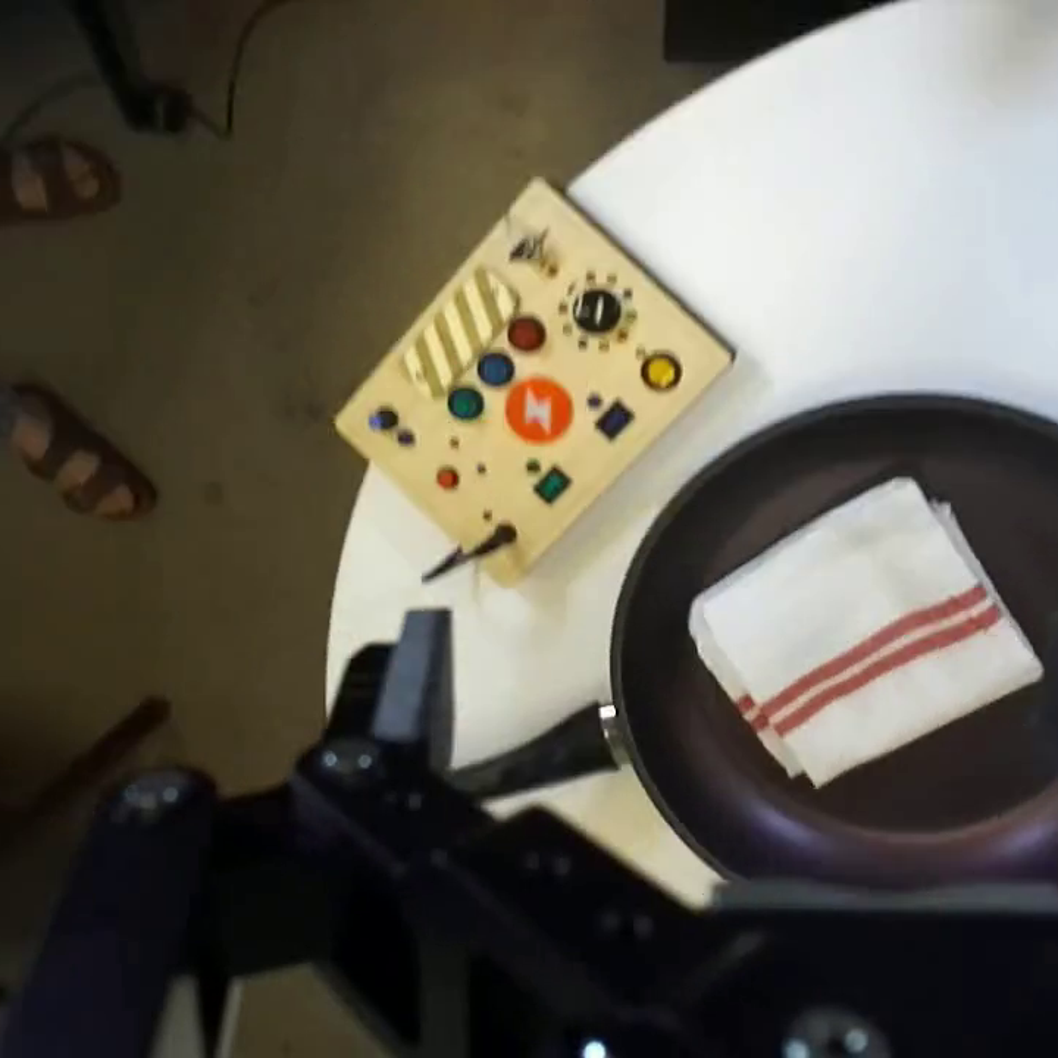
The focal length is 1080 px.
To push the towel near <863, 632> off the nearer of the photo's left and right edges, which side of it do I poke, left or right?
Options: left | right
left
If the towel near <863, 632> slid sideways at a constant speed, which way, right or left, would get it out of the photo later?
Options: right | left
left
